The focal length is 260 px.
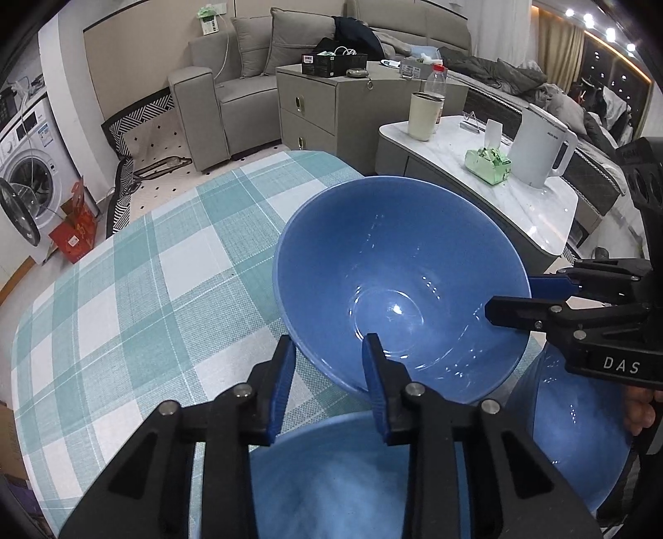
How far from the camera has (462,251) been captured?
0.606ft

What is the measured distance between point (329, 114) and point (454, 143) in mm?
389

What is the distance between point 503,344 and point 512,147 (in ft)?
2.38

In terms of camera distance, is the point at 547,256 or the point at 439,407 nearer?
the point at 439,407

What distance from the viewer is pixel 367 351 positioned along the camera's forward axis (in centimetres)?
10.8

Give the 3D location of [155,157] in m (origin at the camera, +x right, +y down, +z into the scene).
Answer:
(-1.188, -0.801, 1.293)

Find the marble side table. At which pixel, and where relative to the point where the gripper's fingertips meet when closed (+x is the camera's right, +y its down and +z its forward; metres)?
[539,216], offset (0.516, -0.180, 0.324)

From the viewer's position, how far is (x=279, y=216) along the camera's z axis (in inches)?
11.29

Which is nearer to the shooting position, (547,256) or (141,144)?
(547,256)

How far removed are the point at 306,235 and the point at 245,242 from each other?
0.12 m

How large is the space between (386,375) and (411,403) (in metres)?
0.02

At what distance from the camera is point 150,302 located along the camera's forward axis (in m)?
0.22

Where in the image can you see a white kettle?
(539, 145)

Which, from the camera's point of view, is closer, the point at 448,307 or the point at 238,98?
the point at 448,307

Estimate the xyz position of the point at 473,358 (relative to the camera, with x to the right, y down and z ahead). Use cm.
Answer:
(9.6, 5.6, 14.4)

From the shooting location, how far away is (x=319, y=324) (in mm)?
152

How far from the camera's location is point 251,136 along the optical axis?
110.9cm

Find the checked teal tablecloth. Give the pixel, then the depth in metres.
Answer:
(124, 290), 0.225 metres

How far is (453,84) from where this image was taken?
2.383 feet

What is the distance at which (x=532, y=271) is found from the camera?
1.439 feet
